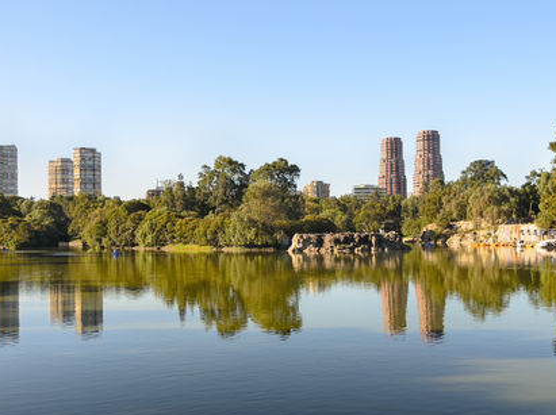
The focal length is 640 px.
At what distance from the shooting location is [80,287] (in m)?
43.1

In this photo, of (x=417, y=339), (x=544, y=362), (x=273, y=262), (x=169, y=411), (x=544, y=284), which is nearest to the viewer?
(x=169, y=411)

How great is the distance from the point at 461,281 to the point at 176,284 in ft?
65.2

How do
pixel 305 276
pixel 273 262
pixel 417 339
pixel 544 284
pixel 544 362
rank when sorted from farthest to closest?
pixel 273 262, pixel 305 276, pixel 544 284, pixel 417 339, pixel 544 362

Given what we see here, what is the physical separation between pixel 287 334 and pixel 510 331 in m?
8.12

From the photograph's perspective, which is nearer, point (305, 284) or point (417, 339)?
point (417, 339)

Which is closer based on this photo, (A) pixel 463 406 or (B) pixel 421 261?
(A) pixel 463 406

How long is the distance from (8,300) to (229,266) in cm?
3129

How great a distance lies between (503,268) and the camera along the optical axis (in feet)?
192

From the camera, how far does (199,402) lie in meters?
14.2

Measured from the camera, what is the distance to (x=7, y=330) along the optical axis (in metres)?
25.1

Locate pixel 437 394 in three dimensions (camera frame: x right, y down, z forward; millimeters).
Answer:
(3633, 4258, 14575)

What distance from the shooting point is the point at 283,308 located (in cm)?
3069

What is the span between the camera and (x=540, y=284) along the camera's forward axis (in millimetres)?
41332

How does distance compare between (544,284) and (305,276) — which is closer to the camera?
(544,284)

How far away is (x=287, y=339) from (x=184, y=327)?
5.11m

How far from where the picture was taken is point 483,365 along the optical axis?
702 inches

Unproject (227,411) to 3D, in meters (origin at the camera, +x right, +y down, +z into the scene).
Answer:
(-1.06, 4.32, 13.44)

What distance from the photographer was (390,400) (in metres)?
14.1

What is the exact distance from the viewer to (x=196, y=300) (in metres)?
34.6

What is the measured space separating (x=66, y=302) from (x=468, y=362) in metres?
23.5

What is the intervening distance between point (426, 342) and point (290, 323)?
6.35m

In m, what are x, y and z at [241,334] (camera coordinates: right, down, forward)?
(-1.34, 4.67, 23.38)
